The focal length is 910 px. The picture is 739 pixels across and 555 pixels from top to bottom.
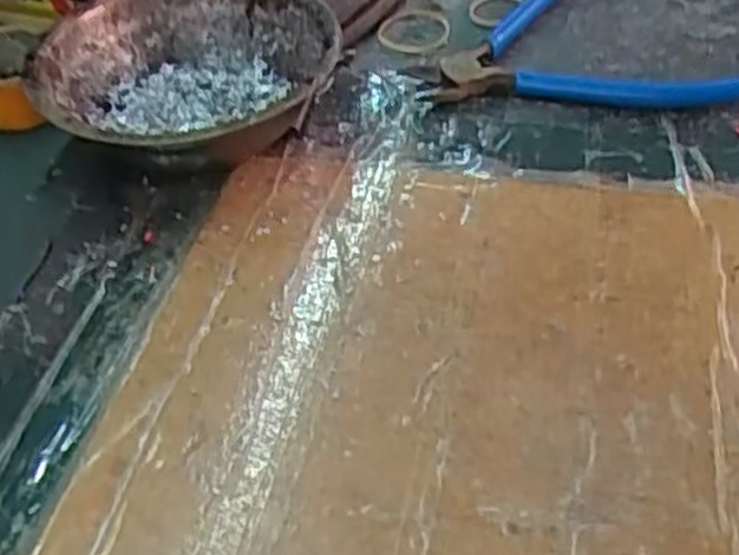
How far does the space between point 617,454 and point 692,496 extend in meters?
0.024

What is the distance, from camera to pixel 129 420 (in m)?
0.288

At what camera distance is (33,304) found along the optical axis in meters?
0.335

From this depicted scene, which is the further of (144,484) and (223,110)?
(223,110)

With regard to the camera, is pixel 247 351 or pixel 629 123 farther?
pixel 629 123

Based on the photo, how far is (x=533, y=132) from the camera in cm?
39.2

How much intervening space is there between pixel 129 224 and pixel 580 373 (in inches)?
7.26

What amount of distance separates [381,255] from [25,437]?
0.134 m

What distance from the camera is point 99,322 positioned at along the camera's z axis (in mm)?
326

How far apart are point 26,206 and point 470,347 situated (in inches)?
7.71

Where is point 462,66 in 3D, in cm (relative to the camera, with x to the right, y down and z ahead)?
(4.2, -9.6, 41.1)

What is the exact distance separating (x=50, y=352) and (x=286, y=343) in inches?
3.22

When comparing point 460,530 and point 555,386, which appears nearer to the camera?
point 460,530

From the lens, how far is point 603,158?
0.375m

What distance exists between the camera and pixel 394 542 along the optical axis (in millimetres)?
252

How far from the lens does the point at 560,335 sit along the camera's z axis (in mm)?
303

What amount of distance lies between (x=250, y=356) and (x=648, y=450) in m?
0.129

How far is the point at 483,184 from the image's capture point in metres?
0.363

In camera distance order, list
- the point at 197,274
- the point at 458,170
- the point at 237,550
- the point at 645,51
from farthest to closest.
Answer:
the point at 645,51
the point at 458,170
the point at 197,274
the point at 237,550

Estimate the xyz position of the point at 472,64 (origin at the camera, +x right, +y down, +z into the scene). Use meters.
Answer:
(0.047, -0.098, 0.416)

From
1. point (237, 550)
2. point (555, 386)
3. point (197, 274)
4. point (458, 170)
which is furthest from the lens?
point (458, 170)

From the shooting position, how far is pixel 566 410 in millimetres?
281

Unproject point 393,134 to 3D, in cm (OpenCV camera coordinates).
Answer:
(1.1, -6.2, 39.4)
